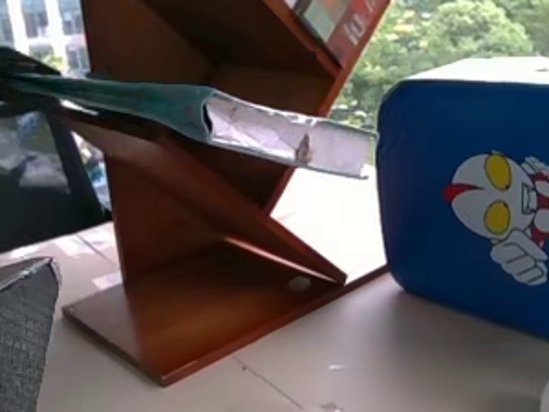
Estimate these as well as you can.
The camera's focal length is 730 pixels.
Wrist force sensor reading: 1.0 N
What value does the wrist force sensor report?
It reports 1.0 N.
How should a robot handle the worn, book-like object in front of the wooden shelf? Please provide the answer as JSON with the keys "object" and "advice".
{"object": "worn book-like object", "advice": "Grip it firmly but gently across its thickness, and avoid scraping its damaged edges against the shelf."}
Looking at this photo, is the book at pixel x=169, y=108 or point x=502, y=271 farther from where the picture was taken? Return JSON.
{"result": "point x=502, y=271"}
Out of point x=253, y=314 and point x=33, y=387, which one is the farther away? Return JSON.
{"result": "point x=253, y=314"}
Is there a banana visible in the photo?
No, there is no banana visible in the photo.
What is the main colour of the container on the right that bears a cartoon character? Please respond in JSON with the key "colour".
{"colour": "blue"}
